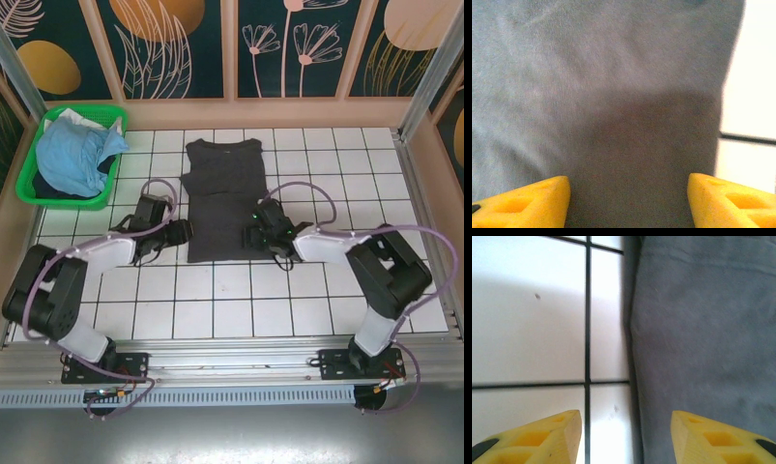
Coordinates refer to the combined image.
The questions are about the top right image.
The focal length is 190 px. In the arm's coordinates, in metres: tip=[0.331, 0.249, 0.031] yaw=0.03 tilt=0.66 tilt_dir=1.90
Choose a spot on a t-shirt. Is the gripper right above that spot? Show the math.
T-shirt: at (614, 95)
Going straight down, the gripper lands at: (631, 182)
Gap right in the picture ≈ -0.011 m
Gap up in the picture ≈ 0.051 m
Picture right, in the arm's axes = (cos(yaw), sin(yaw)) = (cos(0.03), sin(0.03)) = (1.000, 0.030)
Picture up, in the arm's axes = (-sin(yaw), cos(yaw)) = (-0.030, 1.000)
Move = gap right * picture right + gap up * picture up = -0.011 * (1.000, 0.030) + 0.051 * (-0.030, 1.000) = (-0.013, 0.051) m
Target = tip + move = (0.331, 0.249) + (-0.013, 0.051) = (0.318, 0.300) m
Length of the move = sqrt((-0.013)^2 + 0.051^2) = 0.053 m
Lined up (within 0.02 m)? 0.053 >= 0.02, so no
